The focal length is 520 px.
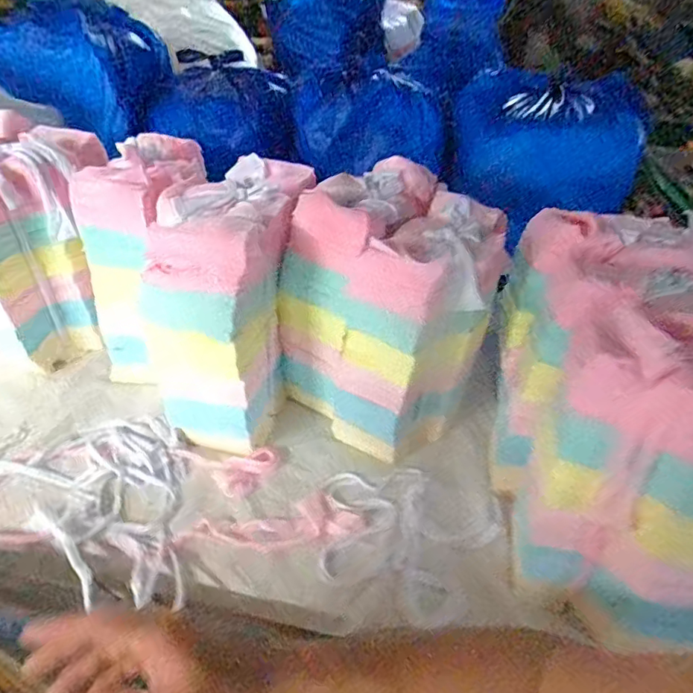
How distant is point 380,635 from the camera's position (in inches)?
22.60

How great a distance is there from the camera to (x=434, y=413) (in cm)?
77.2

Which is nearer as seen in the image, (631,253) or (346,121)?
(631,253)

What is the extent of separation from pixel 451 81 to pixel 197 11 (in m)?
1.438

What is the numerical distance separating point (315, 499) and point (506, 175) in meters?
0.823

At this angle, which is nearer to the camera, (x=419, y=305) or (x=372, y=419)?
(x=419, y=305)

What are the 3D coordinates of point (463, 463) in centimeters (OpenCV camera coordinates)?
(17.2, 17.3, 77.2)

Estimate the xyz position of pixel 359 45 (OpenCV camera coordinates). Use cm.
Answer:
(5.5, -126.5, 220.4)

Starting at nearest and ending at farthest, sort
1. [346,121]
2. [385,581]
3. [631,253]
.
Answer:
[385,581]
[631,253]
[346,121]

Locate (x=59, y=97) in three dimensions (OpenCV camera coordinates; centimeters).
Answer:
(-71.6, -62.1, 130.9)

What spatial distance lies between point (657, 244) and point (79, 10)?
1382 millimetres

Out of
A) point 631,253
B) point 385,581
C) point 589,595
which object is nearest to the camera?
point 589,595

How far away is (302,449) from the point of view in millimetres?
783

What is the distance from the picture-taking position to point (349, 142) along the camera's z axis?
1.276 meters

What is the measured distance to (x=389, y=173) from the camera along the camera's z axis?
2.614 feet

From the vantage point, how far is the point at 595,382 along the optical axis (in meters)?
0.484

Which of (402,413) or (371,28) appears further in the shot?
(371,28)

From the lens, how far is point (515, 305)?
2.512 ft

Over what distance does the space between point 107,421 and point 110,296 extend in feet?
0.623

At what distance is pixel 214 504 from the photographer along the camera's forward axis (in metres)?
0.691

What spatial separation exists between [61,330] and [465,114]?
0.993 m

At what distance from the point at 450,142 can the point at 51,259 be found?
2.979 ft

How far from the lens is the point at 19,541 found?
0.613 metres
